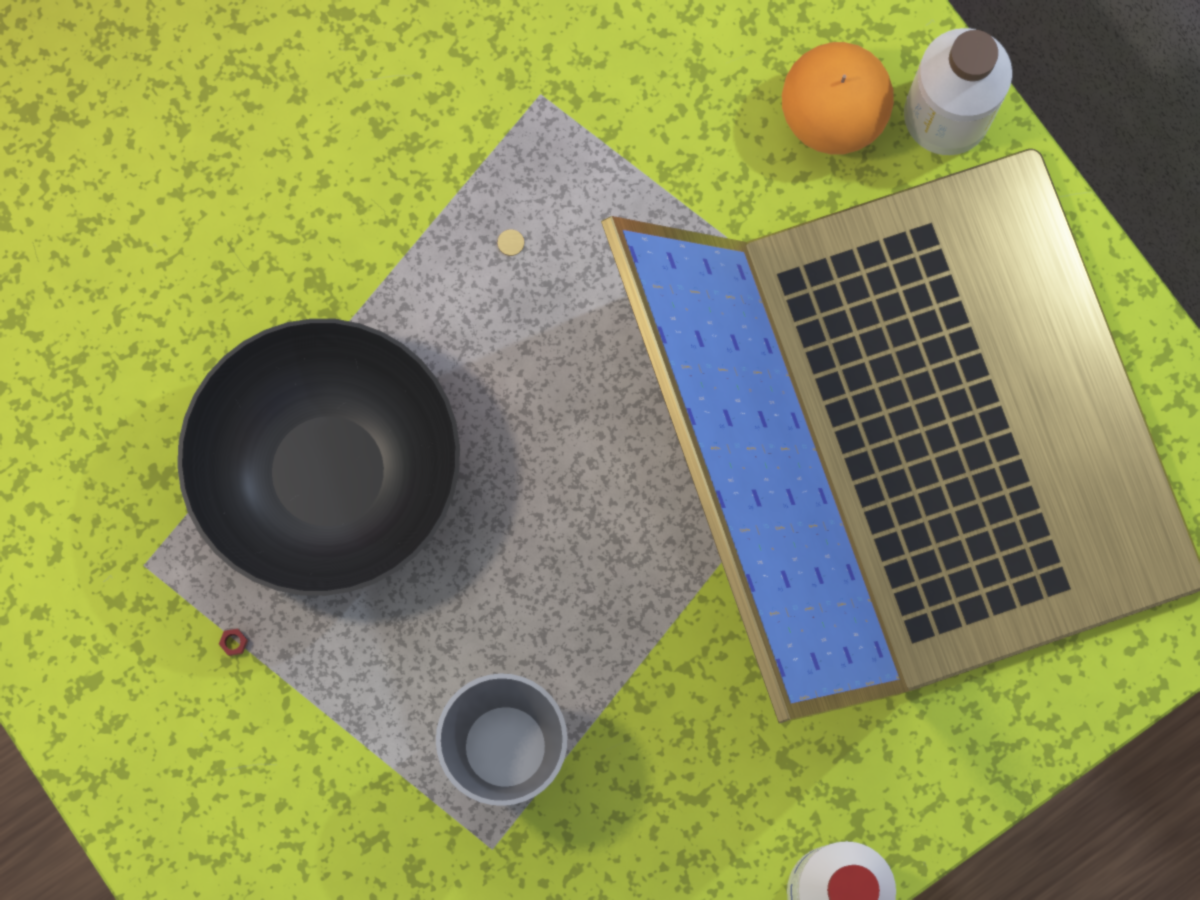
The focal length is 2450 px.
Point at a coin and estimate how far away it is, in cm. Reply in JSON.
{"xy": [510, 242], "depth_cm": 165.8}
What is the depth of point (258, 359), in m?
1.603
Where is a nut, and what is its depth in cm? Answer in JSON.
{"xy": [240, 647], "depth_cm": 160.0}
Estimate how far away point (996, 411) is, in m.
1.627
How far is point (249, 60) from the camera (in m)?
1.684
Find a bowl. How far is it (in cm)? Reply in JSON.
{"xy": [318, 457], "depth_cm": 162.8}
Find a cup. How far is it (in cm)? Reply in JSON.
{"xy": [501, 739], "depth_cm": 159.4}
